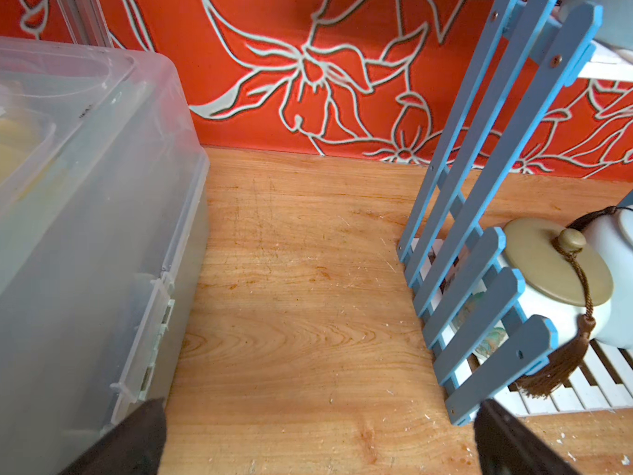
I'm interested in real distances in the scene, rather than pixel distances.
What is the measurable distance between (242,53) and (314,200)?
0.761 ft

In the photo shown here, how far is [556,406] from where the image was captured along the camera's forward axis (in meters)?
0.315

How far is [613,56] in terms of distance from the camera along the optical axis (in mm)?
210

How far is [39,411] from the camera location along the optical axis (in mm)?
151

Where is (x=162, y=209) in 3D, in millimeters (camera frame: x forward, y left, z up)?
(264, 130, 22)

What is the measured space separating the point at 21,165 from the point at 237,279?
0.244m

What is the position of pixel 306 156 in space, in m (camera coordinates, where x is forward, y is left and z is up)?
(0.562, 0.018, 0.138)

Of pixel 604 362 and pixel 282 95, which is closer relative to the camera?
pixel 604 362

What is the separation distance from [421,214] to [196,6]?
0.398 metres

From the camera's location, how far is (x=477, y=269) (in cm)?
25.7

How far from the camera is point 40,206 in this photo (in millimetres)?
153

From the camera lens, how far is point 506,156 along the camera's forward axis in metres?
0.227

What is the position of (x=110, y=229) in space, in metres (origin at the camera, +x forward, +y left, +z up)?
(0.201, 0.133, 0.005)

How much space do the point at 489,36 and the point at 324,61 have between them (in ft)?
0.943

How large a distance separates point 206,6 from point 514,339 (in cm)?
50.6

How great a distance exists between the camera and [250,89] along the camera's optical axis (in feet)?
1.651

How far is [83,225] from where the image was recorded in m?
0.178

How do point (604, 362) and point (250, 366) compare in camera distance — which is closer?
point (250, 366)

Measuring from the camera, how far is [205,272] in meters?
0.379

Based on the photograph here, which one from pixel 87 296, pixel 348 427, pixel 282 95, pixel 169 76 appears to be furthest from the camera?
pixel 282 95

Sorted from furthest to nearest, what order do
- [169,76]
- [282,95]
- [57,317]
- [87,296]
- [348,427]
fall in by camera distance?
[282,95] → [348,427] → [169,76] → [87,296] → [57,317]

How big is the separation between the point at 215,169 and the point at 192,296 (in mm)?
235

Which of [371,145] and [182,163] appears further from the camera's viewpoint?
[371,145]
